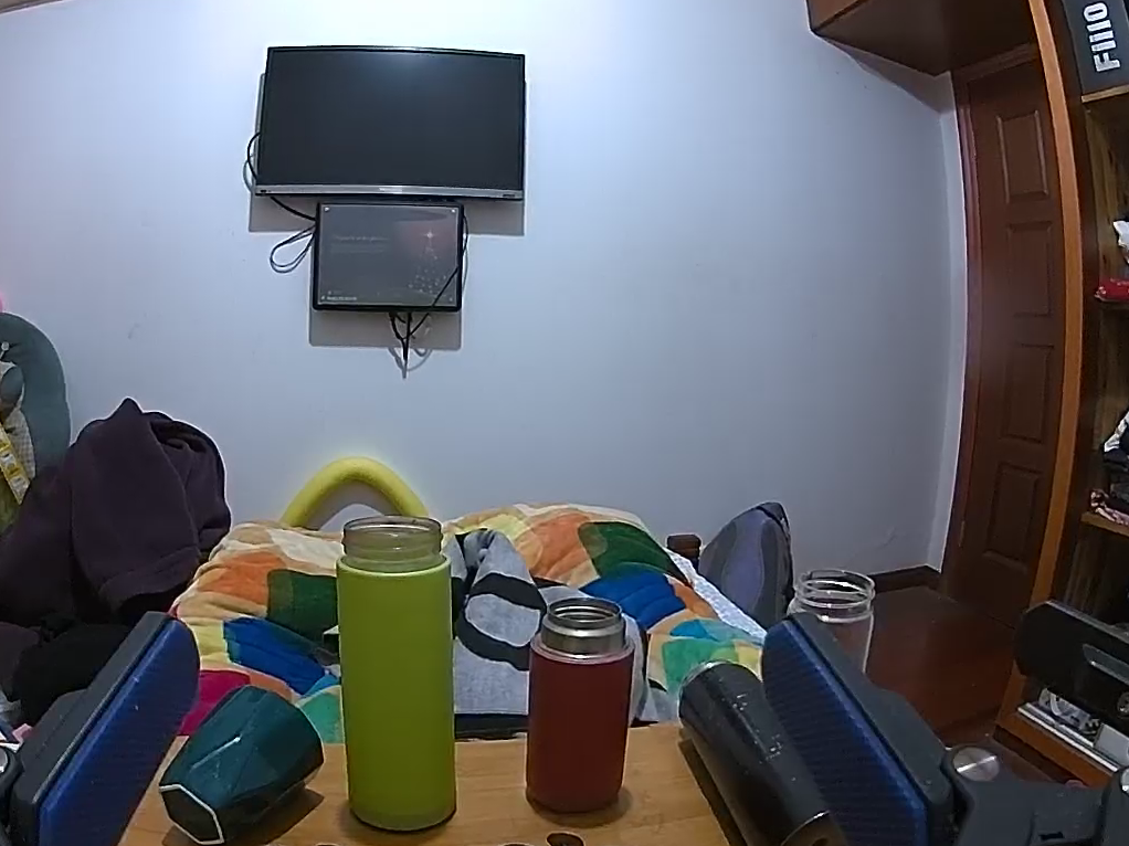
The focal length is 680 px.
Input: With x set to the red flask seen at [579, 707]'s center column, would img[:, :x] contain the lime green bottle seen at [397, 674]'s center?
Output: yes
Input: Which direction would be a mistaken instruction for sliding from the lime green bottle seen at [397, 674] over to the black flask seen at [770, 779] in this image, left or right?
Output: left
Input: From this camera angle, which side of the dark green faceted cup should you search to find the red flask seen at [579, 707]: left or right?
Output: right
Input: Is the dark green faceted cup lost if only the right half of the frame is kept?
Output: yes
